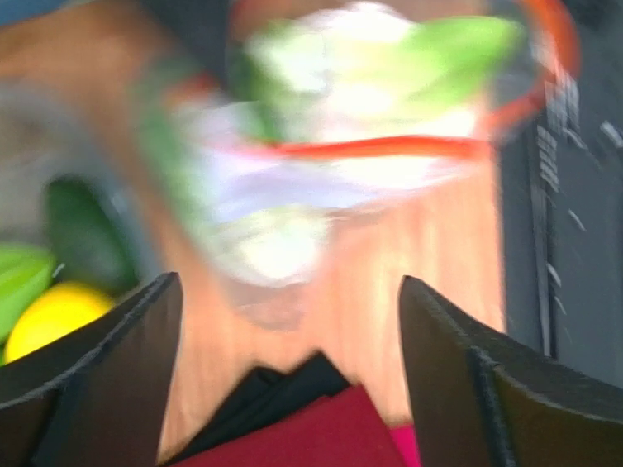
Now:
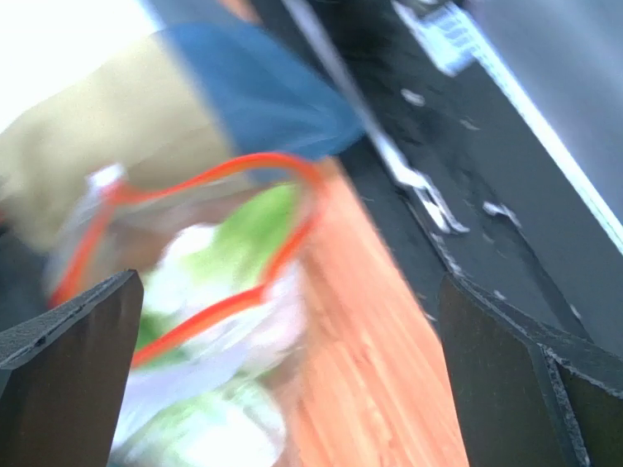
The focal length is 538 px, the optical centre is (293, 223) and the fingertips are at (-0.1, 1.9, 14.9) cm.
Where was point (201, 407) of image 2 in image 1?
[281, 222]
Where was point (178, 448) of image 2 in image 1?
[246, 248]
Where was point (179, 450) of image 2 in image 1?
[246, 250]
